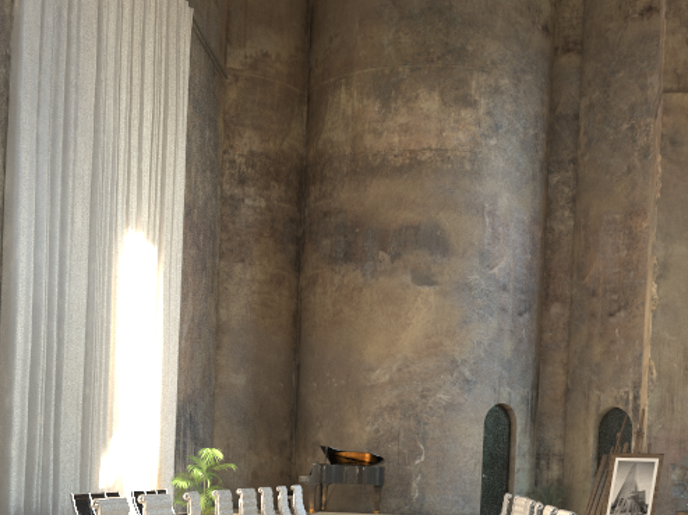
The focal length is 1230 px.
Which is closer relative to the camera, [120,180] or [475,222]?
[120,180]

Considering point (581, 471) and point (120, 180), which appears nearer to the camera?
point (120, 180)

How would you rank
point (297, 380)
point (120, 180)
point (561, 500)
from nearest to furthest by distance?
point (120, 180) → point (561, 500) → point (297, 380)

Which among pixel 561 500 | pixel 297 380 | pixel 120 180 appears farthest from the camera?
pixel 297 380

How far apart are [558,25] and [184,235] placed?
9703 mm

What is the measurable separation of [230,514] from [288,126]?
19.1 metres

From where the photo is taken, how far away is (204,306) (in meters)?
23.3

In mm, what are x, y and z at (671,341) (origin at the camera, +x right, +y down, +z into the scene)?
(4489, 1155, 17134)

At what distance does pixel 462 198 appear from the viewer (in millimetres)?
24449

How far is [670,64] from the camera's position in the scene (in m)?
17.9

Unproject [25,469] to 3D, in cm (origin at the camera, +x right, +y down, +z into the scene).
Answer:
(-348, 227, 1313)

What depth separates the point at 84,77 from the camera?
50.6 ft

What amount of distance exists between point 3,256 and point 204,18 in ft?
36.7

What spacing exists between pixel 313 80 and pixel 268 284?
4.34 metres

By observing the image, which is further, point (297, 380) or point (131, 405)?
point (297, 380)

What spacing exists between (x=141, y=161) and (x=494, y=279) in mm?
8883

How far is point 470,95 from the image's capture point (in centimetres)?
2481

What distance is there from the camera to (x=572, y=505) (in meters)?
24.5

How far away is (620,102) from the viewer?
82.6 ft

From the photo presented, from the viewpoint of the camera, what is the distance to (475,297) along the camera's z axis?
24.2 metres

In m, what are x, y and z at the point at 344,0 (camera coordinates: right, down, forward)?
(-0.03, -4.95, 25.84)

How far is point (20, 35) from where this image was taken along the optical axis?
527 inches

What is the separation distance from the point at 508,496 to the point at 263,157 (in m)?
15.7
